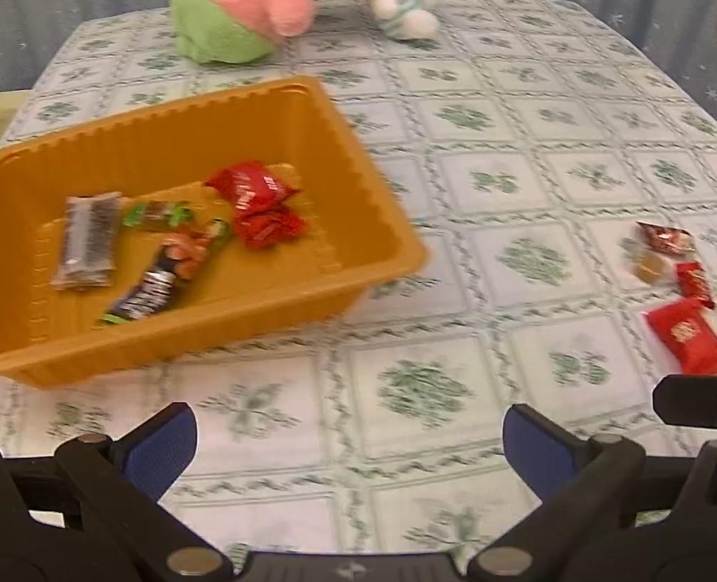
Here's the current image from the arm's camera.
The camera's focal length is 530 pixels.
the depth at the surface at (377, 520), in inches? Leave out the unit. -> 10
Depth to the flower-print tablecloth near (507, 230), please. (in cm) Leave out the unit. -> 38
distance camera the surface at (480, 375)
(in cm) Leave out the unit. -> 31
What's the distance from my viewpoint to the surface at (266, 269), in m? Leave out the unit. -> 0.35
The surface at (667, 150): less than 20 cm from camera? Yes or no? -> no
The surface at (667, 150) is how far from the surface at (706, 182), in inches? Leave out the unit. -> 2
